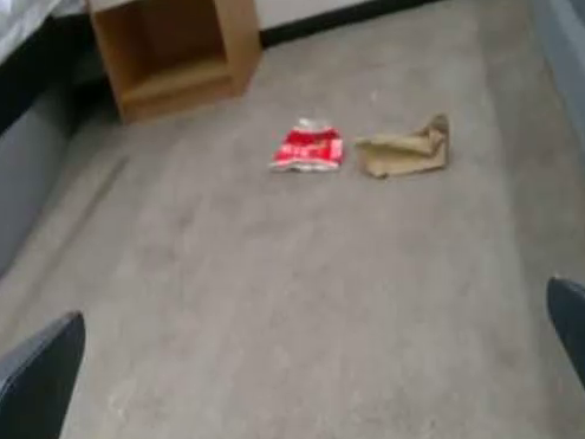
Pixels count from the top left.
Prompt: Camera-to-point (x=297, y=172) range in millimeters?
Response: approximately 1281mm

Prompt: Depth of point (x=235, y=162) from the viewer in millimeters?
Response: approximately 1396mm

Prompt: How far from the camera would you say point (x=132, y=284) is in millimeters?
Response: approximately 1129mm

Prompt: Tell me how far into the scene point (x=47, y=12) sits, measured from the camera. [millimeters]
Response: approximately 1511mm

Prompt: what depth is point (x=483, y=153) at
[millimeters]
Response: approximately 1128mm

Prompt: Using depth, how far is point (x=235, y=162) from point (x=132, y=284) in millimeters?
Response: approximately 375mm

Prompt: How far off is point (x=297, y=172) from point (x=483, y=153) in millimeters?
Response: approximately 386mm

